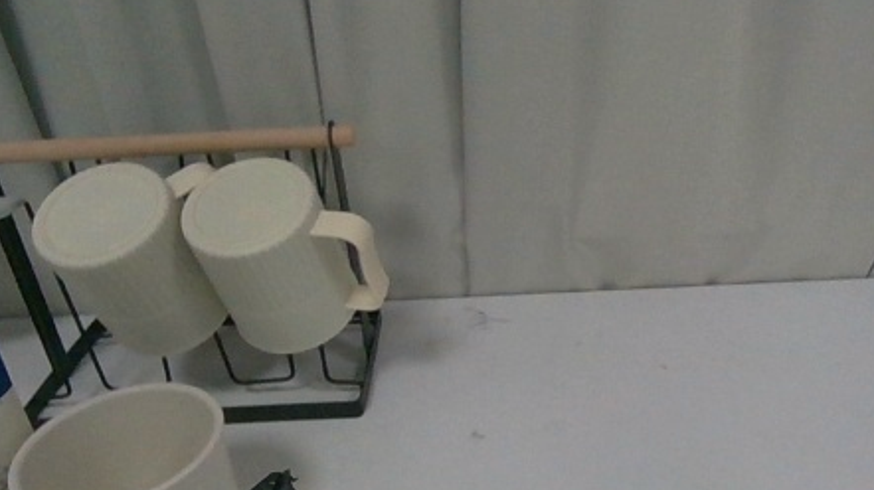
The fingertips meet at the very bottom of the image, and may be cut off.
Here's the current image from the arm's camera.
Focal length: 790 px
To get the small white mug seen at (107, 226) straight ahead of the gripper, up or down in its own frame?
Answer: down
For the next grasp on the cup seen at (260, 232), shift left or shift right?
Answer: left
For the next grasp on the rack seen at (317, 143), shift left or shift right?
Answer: left
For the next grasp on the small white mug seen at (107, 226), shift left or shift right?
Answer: left
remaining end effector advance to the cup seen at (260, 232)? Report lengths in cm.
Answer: approx. 31 cm
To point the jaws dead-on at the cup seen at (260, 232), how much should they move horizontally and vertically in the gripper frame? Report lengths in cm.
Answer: 15 cm to the left, 11 cm down
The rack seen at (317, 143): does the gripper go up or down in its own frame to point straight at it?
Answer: down
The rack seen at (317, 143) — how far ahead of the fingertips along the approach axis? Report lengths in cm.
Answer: approx. 40 cm
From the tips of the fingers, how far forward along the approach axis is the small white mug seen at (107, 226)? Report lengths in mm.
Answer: approx. 314 mm
